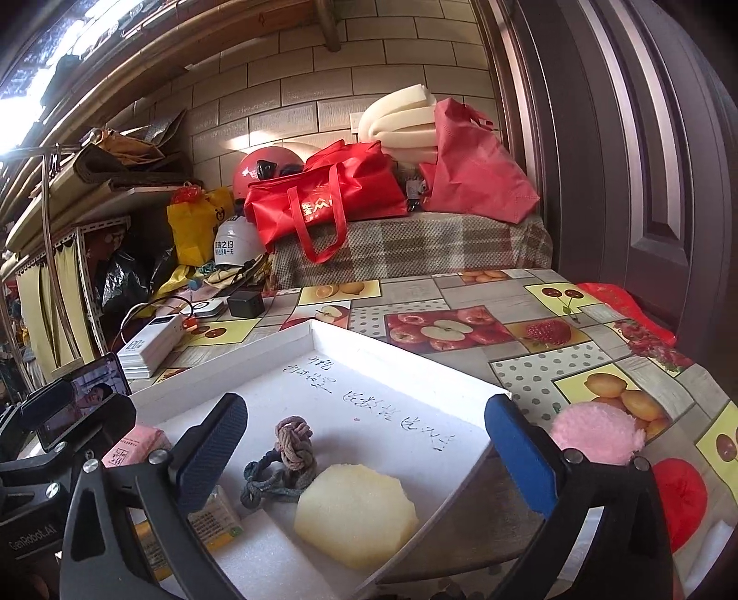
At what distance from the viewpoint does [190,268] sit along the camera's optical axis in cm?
81.8

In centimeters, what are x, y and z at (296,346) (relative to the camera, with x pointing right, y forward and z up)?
(-8.2, 33.5, -4.0)

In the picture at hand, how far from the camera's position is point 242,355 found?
0.948 ft

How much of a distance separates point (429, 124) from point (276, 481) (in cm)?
79.6

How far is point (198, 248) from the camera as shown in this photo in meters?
0.785

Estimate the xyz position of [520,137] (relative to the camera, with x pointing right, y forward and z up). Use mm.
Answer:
(471, 648, 534)

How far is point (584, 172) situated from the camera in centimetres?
52.8

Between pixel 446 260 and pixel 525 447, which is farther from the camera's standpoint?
pixel 446 260

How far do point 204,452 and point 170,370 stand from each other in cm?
34.4

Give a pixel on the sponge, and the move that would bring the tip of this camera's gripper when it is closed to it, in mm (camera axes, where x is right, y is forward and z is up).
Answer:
(355, 513), offset (-6, -2, -71)

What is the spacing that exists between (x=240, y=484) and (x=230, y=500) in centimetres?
1.6

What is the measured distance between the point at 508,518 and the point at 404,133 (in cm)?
79.7

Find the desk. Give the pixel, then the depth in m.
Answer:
(461, 296), 0.470 m

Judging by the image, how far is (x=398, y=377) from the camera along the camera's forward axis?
256mm

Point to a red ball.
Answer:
(681,501)

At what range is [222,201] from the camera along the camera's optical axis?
843 millimetres

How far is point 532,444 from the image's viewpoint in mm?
70

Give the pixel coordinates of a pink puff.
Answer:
(598, 432)

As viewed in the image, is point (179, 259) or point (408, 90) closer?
point (408, 90)

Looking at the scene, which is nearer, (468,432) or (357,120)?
(468,432)

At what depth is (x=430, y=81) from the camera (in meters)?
0.773
